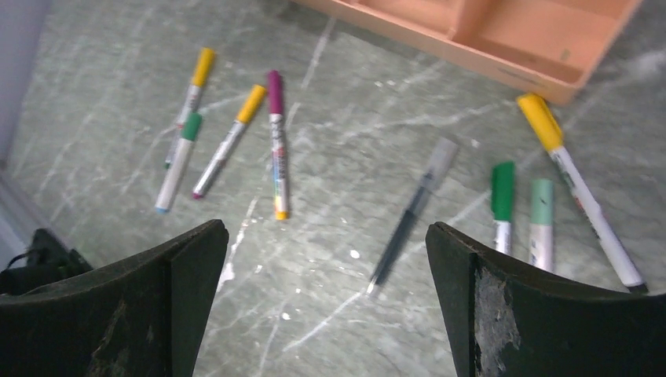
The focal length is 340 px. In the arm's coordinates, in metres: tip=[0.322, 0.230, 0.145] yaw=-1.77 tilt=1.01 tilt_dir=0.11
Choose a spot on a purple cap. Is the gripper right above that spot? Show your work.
Purple cap: at (273, 76)
Going straight down, the gripper lands at: (407, 220)
Offset right in the image ≈ -0.125 m
Offset up in the image ≈ 0.136 m
Image right, in the arm's axes = (cos(yaw), sin(yaw)) = (cos(-1.77), sin(-1.77)) = (-0.198, -0.980)
Image up, in the arm's axes = (-sin(yaw), cos(yaw)) = (0.980, -0.198)
Move = offset right × image right + offset up × image up = -0.125 × (-0.198, -0.980) + 0.136 × (0.980, -0.198) = (0.158, 0.096) m
Target = tip + move = (0.322, 0.230) + (0.158, 0.096) = (0.480, 0.326) m
Distance to move = √(0.158² + 0.096²) = 0.185 m
Lined up (within 0.02 m)? 0.185 ≥ 0.02, so no
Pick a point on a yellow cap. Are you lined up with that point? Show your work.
Yellow cap: at (537, 113)
Going straight down, the gripper lands at: (407, 220)
Offset right in the image ≈ 0.092 m
Offset up in the image ≈ 0.073 m
Image right, in the arm's axes = (cos(yaw), sin(yaw)) = (cos(-1.77), sin(-1.77)) = (-0.198, -0.980)
Image up, in the arm's axes = (-sin(yaw), cos(yaw)) = (0.980, -0.198)
Move = offset right × image right + offset up × image up = 0.092 × (-0.198, -0.980) + 0.073 × (0.980, -0.198) = (0.053, -0.105) m
Target = tip + move = (0.322, 0.230) + (0.053, -0.105) = (0.375, 0.125) m
Distance to move = √(0.053² + (-0.105)²) = 0.118 m
Lined up (within 0.02 m)? 0.118 ≥ 0.02, so no
